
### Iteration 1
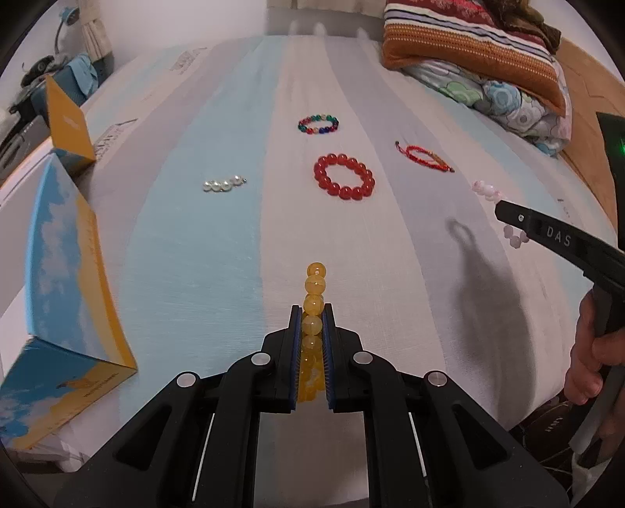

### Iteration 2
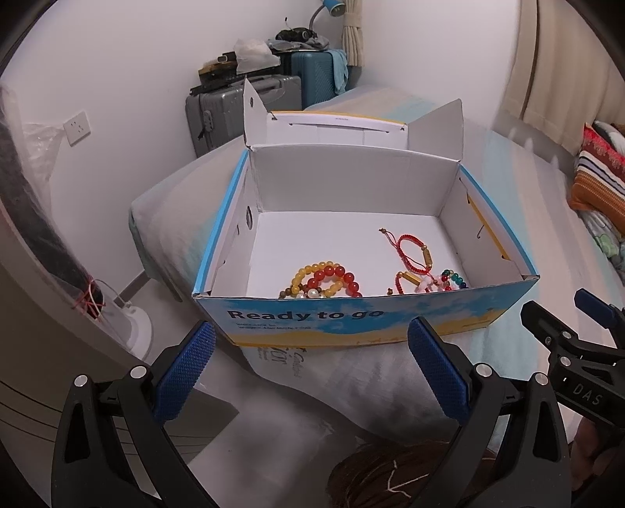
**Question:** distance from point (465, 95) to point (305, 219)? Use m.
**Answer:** Approximately 1.237 meters

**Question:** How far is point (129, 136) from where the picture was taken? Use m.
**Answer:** Approximately 0.594 meters

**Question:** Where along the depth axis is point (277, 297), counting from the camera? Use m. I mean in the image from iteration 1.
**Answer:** Approximately 0.195 meters

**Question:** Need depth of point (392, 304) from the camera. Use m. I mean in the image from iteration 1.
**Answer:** Approximately 0.199 meters

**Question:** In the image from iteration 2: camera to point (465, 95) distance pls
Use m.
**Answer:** Approximately 0.853 meters

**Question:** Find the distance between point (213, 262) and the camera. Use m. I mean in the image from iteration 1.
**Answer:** Approximately 0.205 meters

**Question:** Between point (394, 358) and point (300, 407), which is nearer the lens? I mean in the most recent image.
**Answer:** Point (394, 358)

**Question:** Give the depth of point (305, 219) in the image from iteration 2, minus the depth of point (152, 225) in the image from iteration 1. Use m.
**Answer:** 0.160 meters

